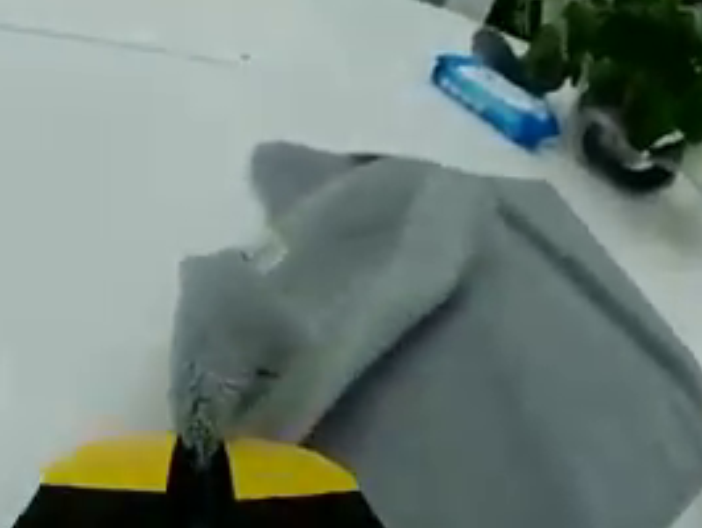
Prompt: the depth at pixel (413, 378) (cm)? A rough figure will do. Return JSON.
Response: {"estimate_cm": 28}

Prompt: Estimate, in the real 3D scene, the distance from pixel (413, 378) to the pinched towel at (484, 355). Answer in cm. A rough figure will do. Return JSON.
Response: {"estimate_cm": 6}

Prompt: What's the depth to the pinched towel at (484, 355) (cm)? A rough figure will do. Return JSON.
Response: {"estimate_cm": 31}

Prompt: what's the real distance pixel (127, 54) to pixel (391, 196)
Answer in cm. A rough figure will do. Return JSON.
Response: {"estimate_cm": 26}

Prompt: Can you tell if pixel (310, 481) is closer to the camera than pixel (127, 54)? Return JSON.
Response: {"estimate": true}

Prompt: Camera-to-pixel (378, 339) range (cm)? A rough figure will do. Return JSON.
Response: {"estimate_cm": 27}

